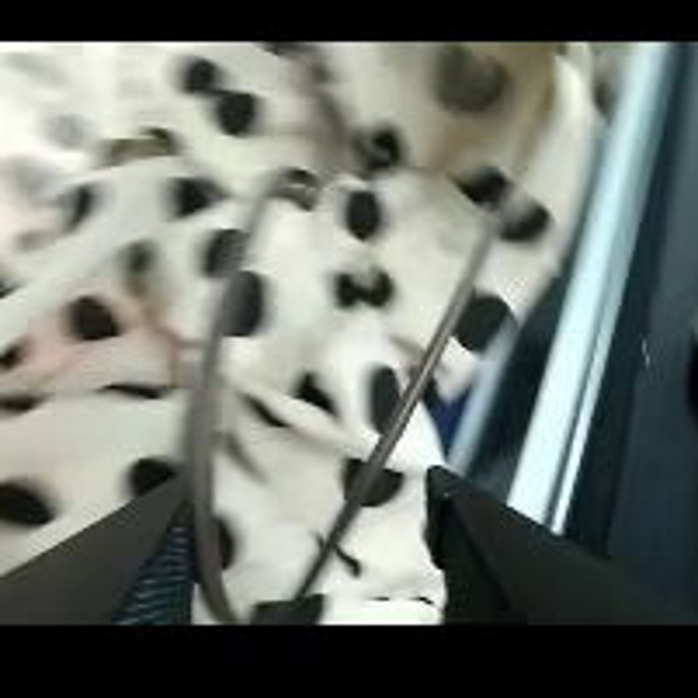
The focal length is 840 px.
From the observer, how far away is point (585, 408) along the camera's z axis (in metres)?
0.55

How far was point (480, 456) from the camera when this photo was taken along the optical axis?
0.48 meters

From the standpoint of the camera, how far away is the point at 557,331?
0.57m

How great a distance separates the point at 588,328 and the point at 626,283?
56 mm

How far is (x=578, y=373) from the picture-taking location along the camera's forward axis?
564mm

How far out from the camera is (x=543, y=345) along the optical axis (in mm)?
559

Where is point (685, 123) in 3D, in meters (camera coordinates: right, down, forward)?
(0.299, -0.201, 0.757)

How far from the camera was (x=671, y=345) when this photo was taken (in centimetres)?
58.1

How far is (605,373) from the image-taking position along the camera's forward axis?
22.19 inches

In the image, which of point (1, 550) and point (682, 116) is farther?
point (682, 116)

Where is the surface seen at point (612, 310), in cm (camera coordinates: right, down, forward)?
(18.9, -2.7, 60.8)

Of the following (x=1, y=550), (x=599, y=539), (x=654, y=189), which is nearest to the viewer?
(x=1, y=550)

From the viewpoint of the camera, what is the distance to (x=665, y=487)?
19.87 inches

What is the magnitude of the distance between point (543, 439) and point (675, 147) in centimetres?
35.6

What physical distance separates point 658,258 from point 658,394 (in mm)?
129

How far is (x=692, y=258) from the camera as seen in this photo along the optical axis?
0.65m

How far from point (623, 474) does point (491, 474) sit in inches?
3.14

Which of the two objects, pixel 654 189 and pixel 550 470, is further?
pixel 654 189

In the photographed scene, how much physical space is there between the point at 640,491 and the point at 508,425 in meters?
0.08

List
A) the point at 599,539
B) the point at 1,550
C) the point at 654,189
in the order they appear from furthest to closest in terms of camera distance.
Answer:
the point at 654,189 > the point at 599,539 > the point at 1,550

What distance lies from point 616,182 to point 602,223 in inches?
2.34

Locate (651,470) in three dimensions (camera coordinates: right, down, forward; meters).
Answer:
(0.180, 0.072, 0.505)
